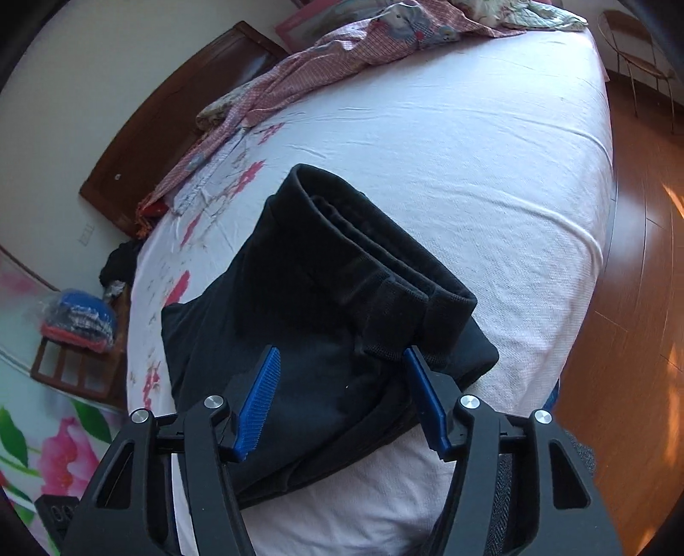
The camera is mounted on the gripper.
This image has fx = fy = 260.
point-to-point distance the bed at pixel 492,140–the surface at 125,318 ... 1.436 meters
